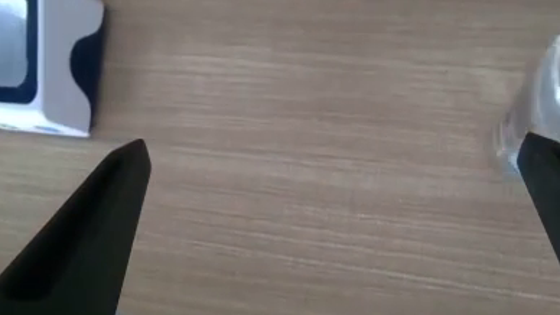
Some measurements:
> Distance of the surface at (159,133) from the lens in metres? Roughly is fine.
Around 0.37 meters
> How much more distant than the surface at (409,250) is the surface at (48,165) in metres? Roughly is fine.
Around 0.10 meters
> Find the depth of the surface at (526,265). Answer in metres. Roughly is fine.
Around 0.28 meters
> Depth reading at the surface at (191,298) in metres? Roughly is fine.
Around 0.35 meters
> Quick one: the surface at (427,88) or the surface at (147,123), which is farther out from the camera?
The surface at (147,123)
